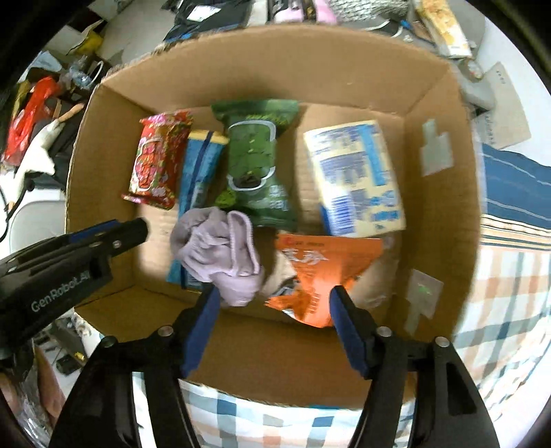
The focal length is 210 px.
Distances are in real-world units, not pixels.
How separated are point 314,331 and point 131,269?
23.9 cm

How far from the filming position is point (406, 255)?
173mm

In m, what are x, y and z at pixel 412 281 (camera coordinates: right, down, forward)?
(0.122, 0.042, 0.157)

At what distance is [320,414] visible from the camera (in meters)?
0.207

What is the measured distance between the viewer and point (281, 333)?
0.619 ft

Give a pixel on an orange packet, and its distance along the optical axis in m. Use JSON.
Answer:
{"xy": [324, 272], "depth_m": 0.143}

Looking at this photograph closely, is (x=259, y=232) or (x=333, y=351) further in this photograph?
(x=259, y=232)

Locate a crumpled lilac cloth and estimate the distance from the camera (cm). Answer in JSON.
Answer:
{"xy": [220, 255], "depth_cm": 15.4}

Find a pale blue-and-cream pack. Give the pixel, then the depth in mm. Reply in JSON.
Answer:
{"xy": [354, 179], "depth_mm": 145}

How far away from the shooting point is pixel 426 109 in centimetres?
12.9

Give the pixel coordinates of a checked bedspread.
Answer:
(509, 282)

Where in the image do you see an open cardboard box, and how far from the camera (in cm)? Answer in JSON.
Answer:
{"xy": [441, 241], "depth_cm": 12.2}

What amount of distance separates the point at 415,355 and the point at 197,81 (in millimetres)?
260

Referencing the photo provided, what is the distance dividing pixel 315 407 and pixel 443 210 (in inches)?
6.41

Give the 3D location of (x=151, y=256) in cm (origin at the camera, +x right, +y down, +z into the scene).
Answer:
(-15.0, 2.8, 23.0)

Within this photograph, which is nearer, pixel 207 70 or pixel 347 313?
pixel 347 313

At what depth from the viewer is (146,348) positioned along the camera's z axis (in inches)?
2.47

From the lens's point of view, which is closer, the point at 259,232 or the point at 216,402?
the point at 259,232

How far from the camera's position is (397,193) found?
142mm

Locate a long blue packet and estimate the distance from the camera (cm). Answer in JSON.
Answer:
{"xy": [198, 172], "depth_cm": 18.6}

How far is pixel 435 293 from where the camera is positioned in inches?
4.67

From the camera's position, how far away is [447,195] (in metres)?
0.115

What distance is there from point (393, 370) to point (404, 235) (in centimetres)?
16.4
